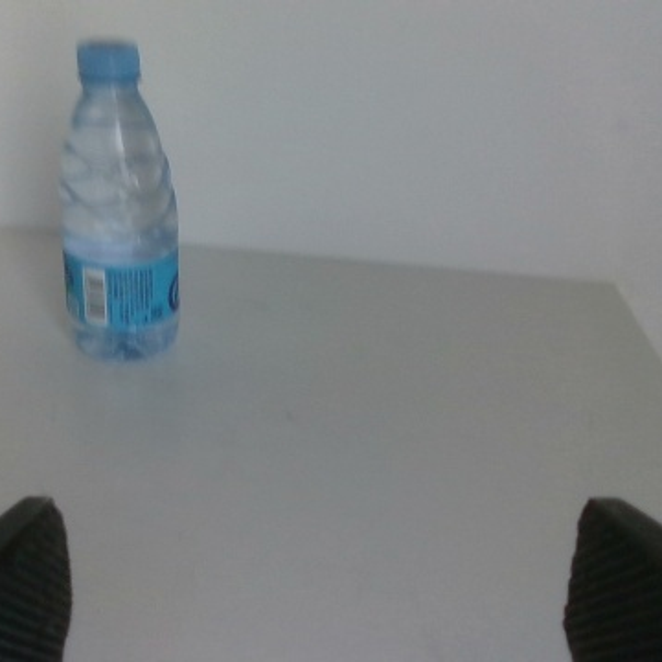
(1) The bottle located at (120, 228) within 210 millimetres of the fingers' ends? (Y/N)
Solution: N
